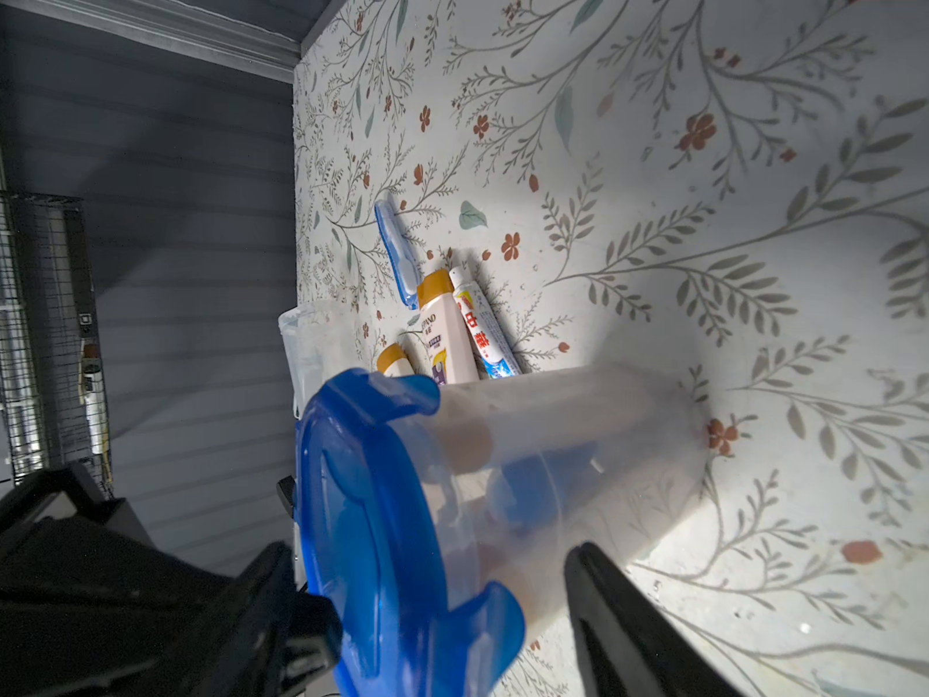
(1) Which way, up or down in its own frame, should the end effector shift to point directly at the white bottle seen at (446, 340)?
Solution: down
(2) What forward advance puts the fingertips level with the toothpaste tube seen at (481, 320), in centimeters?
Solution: ~17.0 centimeters
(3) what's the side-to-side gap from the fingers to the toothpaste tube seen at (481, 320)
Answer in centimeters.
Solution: 2.8 centimeters to the right
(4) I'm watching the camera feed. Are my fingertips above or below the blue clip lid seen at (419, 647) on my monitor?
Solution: above
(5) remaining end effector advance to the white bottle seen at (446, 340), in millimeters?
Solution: ~179 millimeters
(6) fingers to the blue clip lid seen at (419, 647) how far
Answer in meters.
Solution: ~0.020 meters
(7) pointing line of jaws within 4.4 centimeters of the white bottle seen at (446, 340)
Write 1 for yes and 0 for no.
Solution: 1
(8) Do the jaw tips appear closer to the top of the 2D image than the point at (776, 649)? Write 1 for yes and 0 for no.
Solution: 1
